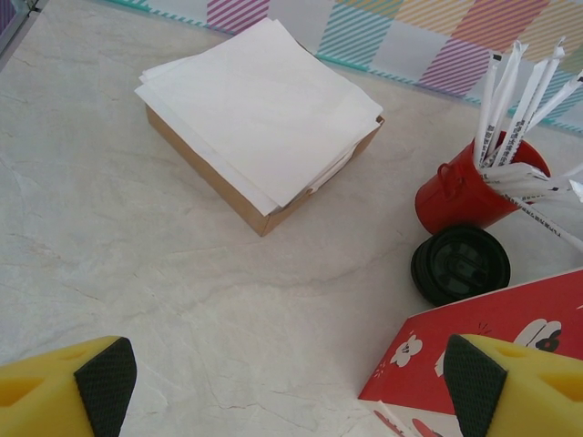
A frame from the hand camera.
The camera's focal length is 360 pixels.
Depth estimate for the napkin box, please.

40.1 centimeters

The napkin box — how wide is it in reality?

21.0 centimeters

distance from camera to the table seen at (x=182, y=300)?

36.2 centimeters

